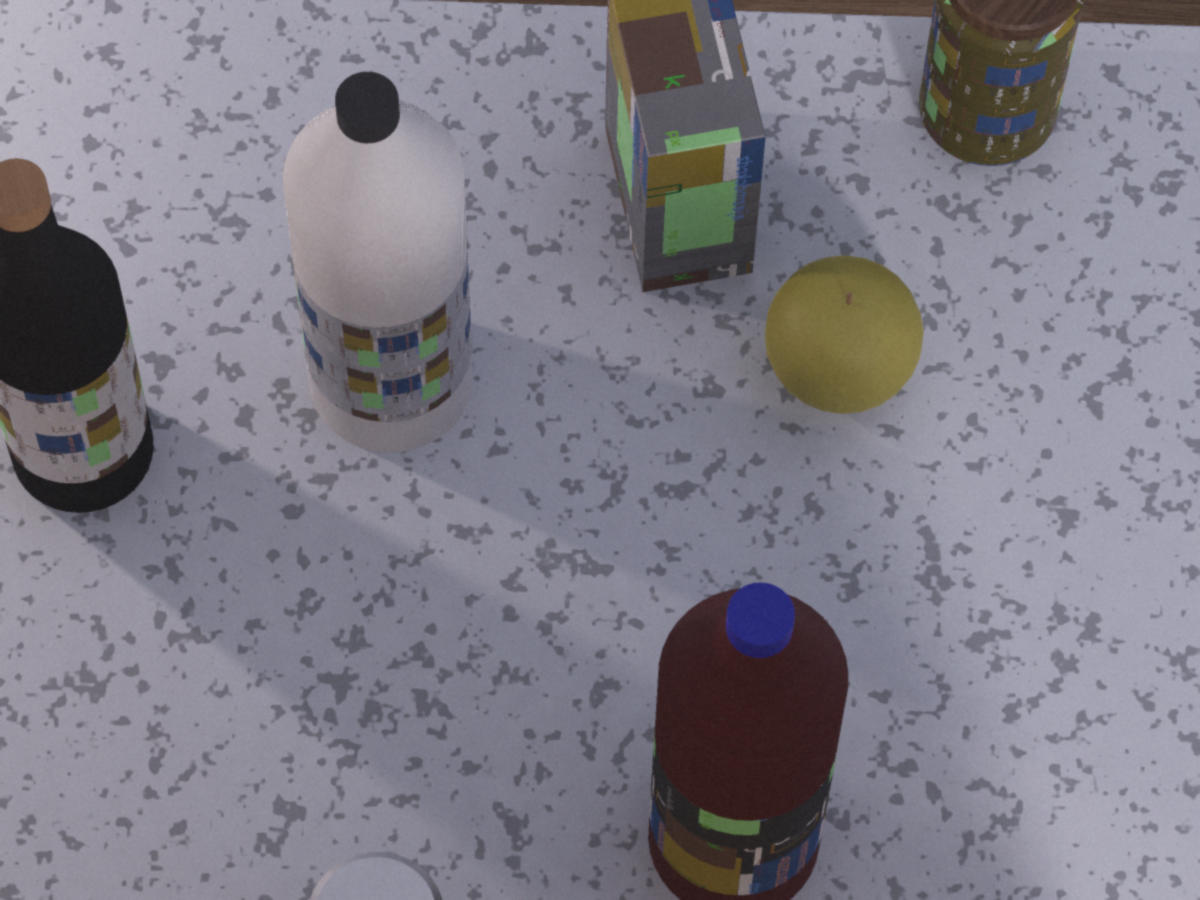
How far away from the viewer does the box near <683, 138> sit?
Around 212 centimetres.

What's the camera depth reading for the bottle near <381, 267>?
Around 202 centimetres.

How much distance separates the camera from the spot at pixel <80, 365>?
Around 205 centimetres.

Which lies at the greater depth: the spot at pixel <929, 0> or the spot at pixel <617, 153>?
The spot at pixel <929, 0>.

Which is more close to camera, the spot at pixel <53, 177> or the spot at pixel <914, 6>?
The spot at pixel <53, 177>.

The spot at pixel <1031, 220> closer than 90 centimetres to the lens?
No.

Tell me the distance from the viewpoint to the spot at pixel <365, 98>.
Around 196 centimetres.

